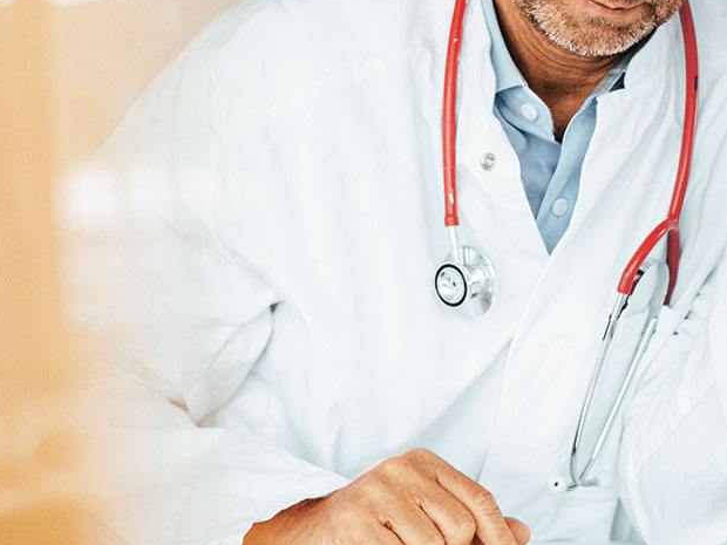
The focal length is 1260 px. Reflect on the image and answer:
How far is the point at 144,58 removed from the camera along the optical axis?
0.77ft

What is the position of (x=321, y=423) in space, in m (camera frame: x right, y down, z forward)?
(-0.03, 0.11, 0.92)

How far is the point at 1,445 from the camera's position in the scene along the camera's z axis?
218 millimetres

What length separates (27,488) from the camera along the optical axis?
0.74 ft

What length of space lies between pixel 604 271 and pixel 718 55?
0.70 feet

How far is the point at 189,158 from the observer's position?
0.73 meters

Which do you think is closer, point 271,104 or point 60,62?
point 60,62

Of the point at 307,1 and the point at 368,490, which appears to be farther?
the point at 307,1

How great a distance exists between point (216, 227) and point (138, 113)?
0.64 metres

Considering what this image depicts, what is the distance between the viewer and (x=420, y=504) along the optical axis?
2.29 ft

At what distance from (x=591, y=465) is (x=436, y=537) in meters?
0.28

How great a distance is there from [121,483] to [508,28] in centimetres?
77

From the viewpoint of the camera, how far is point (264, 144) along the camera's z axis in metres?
0.91

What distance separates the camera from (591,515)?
0.95m

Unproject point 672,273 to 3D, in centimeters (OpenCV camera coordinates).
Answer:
(22, 0, 93)

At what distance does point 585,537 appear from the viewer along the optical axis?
0.95 metres

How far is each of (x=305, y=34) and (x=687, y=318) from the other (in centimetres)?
35

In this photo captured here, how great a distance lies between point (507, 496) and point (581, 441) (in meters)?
0.07

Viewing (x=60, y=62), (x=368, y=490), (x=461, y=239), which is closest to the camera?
(x=60, y=62)

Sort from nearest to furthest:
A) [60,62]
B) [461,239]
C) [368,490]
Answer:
[60,62] < [368,490] < [461,239]

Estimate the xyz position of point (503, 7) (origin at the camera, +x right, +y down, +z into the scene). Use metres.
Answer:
(0.11, -0.21, 0.98)

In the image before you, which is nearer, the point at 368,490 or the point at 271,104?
the point at 368,490

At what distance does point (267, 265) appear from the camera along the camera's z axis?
910 millimetres
